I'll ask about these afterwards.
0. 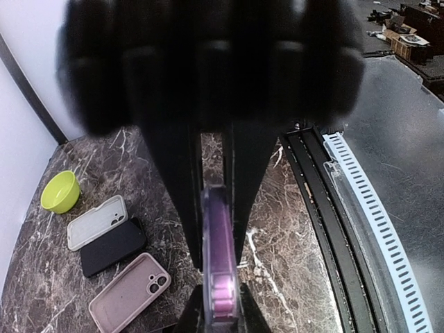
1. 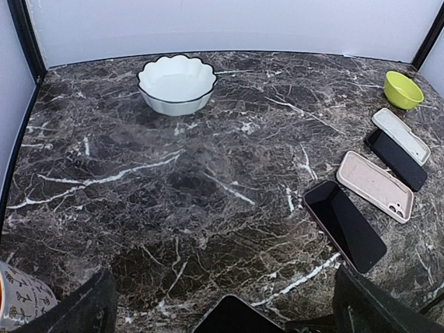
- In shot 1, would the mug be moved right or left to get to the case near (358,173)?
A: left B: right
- B
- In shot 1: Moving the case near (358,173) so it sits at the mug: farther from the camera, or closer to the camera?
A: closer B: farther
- A
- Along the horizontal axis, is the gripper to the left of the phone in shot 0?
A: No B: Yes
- A
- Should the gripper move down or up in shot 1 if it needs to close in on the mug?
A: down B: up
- A
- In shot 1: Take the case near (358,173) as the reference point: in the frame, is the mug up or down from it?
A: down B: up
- A
